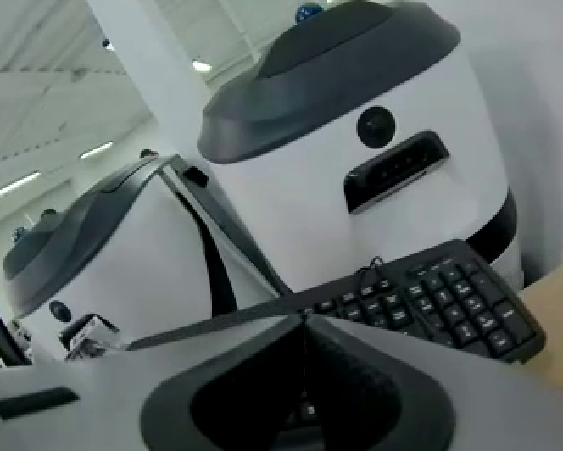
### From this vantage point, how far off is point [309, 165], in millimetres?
That's 318 mm.

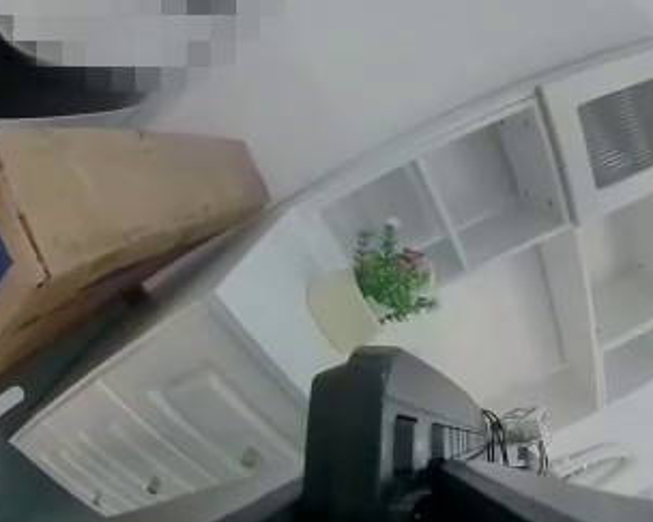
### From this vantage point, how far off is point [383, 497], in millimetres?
That's 69 mm.

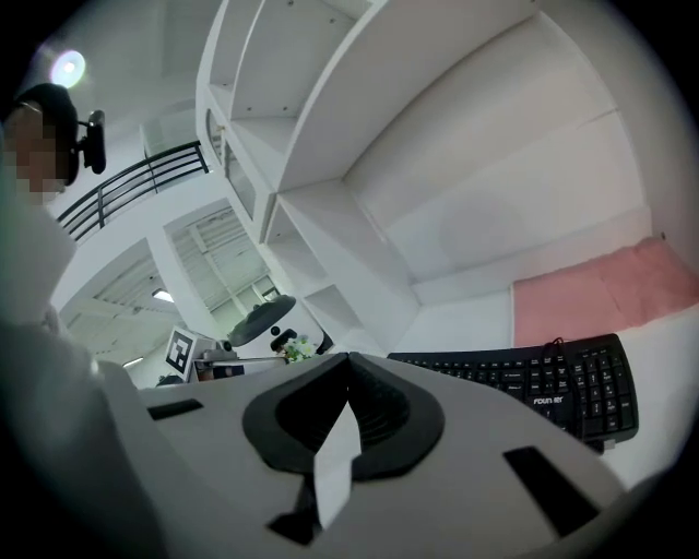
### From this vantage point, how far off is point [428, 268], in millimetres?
That's 473 mm.

